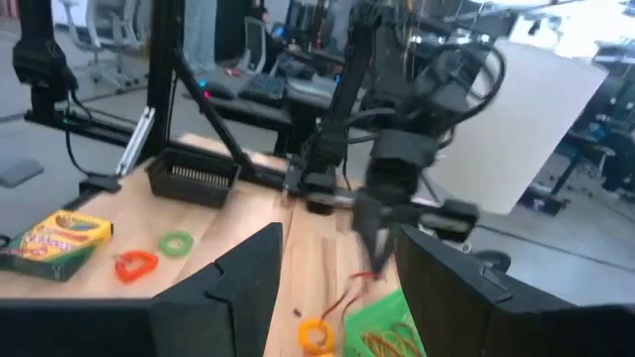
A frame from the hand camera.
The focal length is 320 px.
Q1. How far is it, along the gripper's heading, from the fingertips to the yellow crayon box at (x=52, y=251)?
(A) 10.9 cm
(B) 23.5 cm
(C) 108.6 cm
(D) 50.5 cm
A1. B

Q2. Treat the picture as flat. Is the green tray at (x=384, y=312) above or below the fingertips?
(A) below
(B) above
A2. A

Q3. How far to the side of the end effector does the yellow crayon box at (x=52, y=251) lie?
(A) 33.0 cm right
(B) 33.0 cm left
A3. B

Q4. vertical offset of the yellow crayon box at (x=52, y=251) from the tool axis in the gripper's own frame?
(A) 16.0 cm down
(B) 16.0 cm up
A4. A

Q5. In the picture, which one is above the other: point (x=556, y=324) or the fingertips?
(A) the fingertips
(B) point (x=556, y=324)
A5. A

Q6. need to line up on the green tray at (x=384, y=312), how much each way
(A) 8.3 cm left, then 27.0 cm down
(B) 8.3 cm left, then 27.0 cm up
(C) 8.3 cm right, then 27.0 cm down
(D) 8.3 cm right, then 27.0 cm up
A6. C

